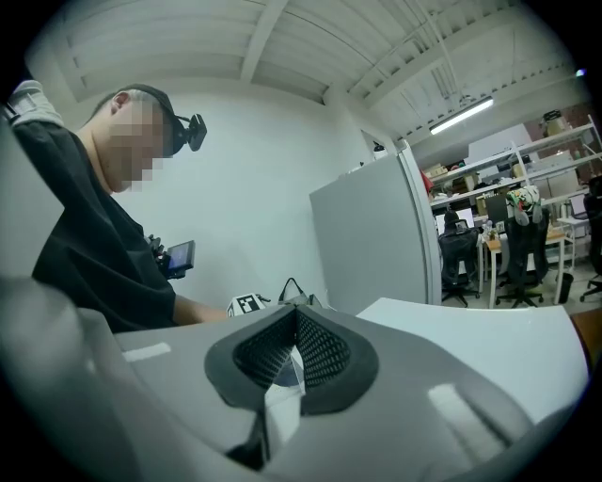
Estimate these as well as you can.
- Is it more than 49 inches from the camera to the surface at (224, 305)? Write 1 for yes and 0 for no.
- 0
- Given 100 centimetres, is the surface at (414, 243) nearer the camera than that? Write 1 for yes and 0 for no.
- 1
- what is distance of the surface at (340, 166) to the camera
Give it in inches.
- 47.1 inches
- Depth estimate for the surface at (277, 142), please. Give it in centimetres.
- 91.2 centimetres
